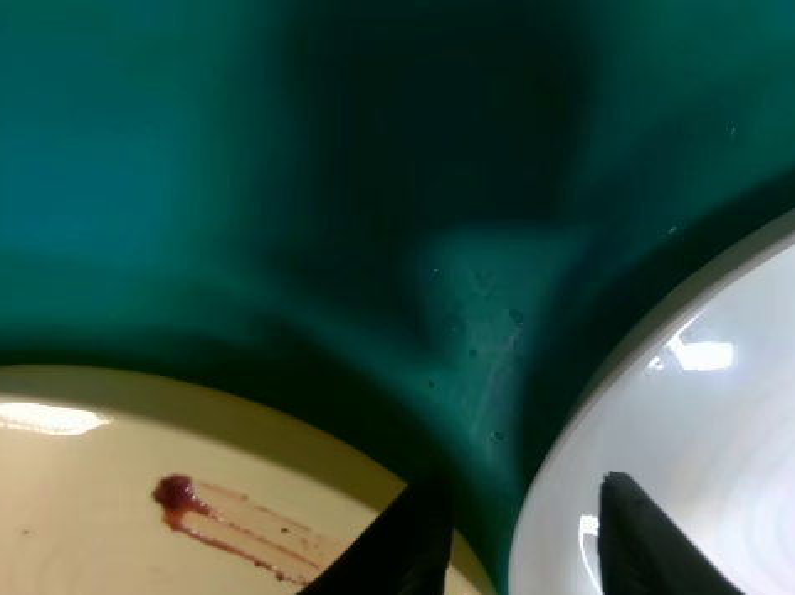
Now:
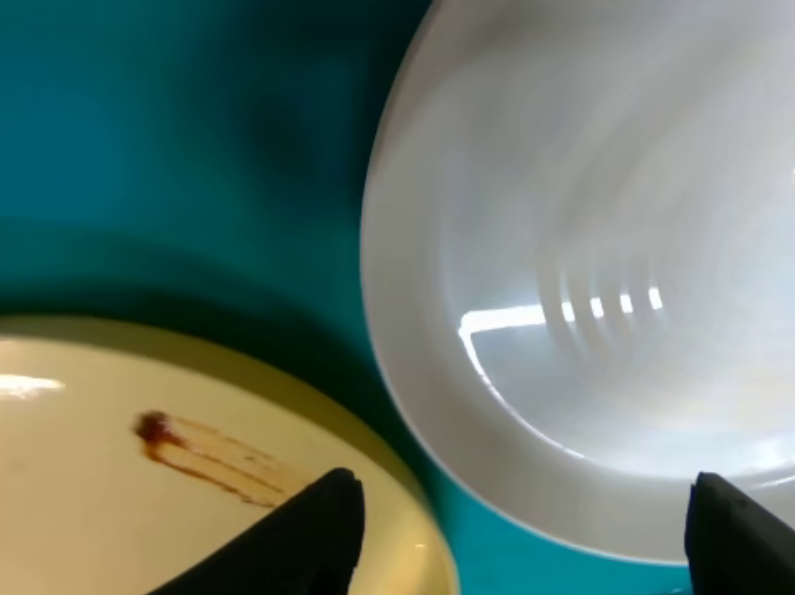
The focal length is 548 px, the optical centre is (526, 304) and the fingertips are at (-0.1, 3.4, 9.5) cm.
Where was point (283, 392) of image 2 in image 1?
[323, 459]
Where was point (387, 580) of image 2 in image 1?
out of view
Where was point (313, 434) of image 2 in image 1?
[362, 515]
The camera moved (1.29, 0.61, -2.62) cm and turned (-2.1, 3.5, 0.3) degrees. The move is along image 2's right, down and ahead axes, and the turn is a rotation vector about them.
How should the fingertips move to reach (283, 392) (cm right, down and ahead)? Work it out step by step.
Same point in image 1: (323, 459)
Lens distortion: small
With the camera's turn undone = (323, 459) rotated by (2.1, -3.5, -0.3) degrees = (287, 442)
Disparity in y = 442 − 392 = 50 px
Pixels from centre = 442 − 304 = 138 px
Depth = (focal length × move down − pixels from centre × move ahead) ÷ disparity = (548 × 0.61 − 138 × (-2.62)) ÷ 50 = (334.28 − (-361.56)) ÷ 50 = 695.84 ÷ 50 = 13.9 cm
Right of the camera = (x − centre x) × depth ÷ focal length = (283 − 526) × 13.9 ÷ 548 = -6.2 cm
Down from the camera = (y − centre y) × depth ÷ focal length = (392 − 304) × 13.9 ÷ 548 = 2.2 cm
From the fingertips = (right, down, depth) − fingertips = (-6.2, 2.2, 13.9) − (-0.1, 3.4, 9.5) = (-6.1, -1.2, 4.4) cm
Would the fingertips close on that exact spot? no
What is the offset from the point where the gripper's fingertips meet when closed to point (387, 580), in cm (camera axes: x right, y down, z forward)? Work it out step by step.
Same point in image 1: out of view, so can't triangulate
Depth ≈ 19.0 cm
Right of the camera ≈ -4.9 cm
Down from the camera ≈ 9.7 cm
From the fingertips = (right, down, depth) − fingertips = (-4.9, 9.7, 19.0) − (-0.1, 3.4, 9.5) = (-4.8, 6.3, 9.5) cm
Would the fingertips close on that exact spot? no
